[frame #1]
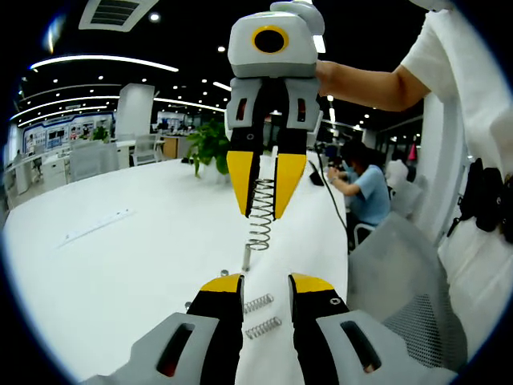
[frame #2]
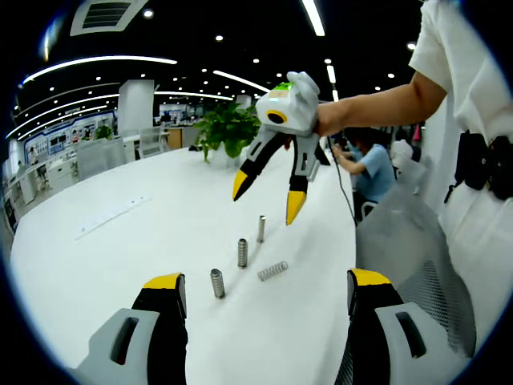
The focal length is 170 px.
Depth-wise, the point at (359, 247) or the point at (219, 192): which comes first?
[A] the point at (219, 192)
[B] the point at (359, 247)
[B] the point at (359, 247)
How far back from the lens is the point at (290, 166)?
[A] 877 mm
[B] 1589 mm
[A] 877 mm
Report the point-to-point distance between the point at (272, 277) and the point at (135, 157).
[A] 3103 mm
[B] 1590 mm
[A] 3103 mm
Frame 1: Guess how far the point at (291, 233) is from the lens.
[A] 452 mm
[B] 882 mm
[A] 452 mm
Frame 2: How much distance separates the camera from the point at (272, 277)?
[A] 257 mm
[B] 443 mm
[A] 257 mm
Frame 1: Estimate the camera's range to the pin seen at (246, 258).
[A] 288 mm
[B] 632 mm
[A] 288 mm
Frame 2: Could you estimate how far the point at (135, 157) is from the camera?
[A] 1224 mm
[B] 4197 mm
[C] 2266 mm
[C] 2266 mm
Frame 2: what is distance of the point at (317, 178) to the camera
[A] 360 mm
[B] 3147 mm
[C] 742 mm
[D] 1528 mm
[C] 742 mm
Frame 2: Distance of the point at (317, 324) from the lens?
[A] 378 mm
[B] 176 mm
[B] 176 mm
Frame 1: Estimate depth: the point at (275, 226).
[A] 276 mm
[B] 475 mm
[B] 475 mm
